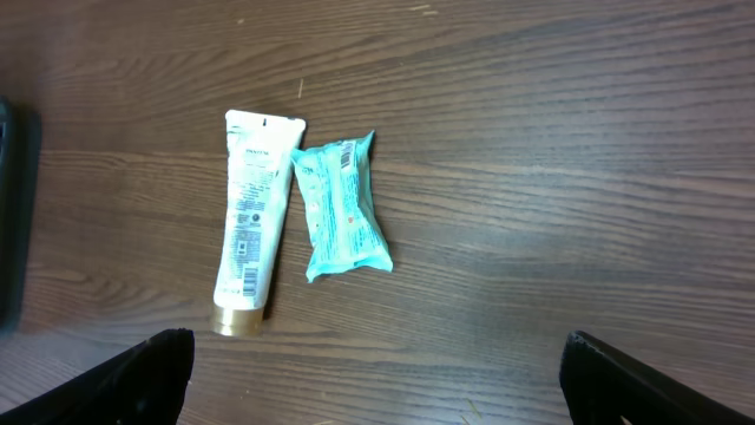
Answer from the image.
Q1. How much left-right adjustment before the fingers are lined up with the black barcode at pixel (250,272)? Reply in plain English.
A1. 113 millimeters to the left to line up with the black barcode at pixel (250,272).

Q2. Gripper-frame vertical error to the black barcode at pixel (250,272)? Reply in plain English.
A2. The gripper's vertical error to the black barcode at pixel (250,272), expressed in its own frame, is 124 millimeters down.

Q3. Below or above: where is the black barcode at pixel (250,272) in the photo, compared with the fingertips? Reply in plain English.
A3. The black barcode at pixel (250,272) appears above the fingertips in the photo.

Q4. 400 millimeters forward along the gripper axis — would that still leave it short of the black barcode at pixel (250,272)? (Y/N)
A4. N

